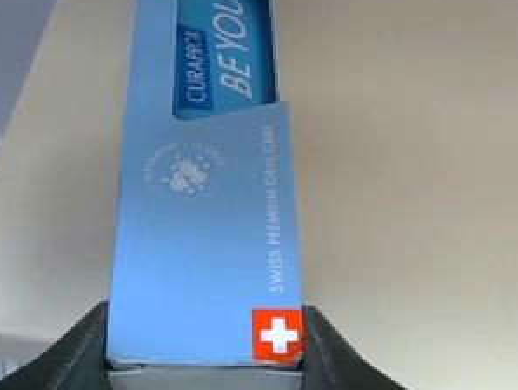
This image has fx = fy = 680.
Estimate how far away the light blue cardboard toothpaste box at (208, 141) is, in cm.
14.5
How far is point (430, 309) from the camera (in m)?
0.176
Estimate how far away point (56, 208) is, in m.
0.187
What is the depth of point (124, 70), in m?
0.212
